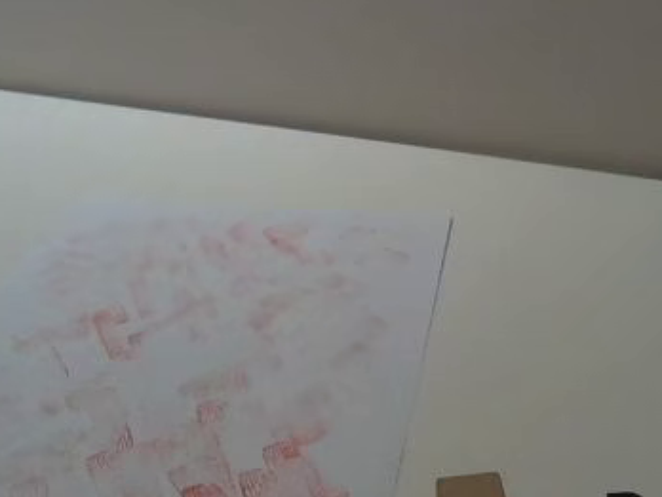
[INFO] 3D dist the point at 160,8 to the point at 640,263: 14.2 inches
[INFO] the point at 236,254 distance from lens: 15.5 inches
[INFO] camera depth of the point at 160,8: 21.3 inches
